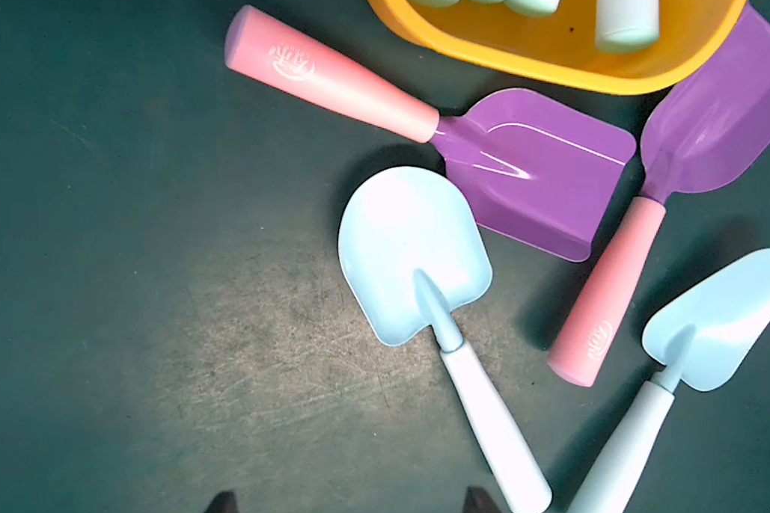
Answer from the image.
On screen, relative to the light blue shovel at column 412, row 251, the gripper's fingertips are lower.
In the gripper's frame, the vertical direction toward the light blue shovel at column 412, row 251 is down.
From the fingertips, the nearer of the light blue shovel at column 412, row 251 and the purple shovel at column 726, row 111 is the light blue shovel.
